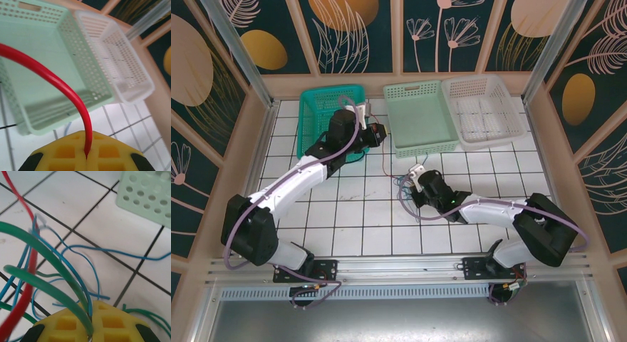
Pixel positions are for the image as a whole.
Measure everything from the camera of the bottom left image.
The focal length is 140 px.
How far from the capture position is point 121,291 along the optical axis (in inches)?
6.37

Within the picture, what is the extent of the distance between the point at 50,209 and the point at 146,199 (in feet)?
0.434

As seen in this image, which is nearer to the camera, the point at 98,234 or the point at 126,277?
the point at 126,277

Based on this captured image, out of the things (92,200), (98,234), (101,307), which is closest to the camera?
(101,307)

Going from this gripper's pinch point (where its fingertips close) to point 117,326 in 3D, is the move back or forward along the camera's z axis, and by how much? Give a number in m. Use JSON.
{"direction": "back", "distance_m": 0.023}

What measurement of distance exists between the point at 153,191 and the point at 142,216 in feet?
0.155

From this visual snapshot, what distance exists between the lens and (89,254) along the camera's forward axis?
0.589 feet

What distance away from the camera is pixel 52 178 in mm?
234

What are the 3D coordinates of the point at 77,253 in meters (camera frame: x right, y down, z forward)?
(-0.010, -0.004, 0.180)

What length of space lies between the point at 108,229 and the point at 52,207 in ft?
0.291

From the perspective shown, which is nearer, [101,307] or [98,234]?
[101,307]

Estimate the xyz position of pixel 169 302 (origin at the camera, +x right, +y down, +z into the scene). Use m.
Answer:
(0.096, 0.052, 0.158)

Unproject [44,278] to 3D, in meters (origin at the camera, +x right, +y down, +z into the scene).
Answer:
(-0.048, 0.026, 0.165)

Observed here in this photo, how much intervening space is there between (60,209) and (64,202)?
0.015 metres

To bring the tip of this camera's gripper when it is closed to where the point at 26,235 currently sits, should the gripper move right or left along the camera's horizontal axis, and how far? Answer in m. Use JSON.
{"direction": "left", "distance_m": 0.024}

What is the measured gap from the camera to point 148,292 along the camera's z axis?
16.2 cm

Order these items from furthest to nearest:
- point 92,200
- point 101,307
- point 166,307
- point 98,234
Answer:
point 92,200 → point 98,234 → point 166,307 → point 101,307

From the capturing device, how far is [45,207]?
0.209m

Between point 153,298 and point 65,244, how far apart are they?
0.125 meters

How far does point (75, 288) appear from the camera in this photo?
0.061 metres

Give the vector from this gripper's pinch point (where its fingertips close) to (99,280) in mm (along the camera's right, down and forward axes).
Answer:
(14, -7, 73)

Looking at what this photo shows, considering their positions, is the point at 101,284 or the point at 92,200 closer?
the point at 101,284

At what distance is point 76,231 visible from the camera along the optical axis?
0.193 meters

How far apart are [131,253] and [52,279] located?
0.343 ft

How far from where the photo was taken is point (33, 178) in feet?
0.767

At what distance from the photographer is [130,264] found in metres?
0.176

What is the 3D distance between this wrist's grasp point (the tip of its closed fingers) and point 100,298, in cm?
6.7
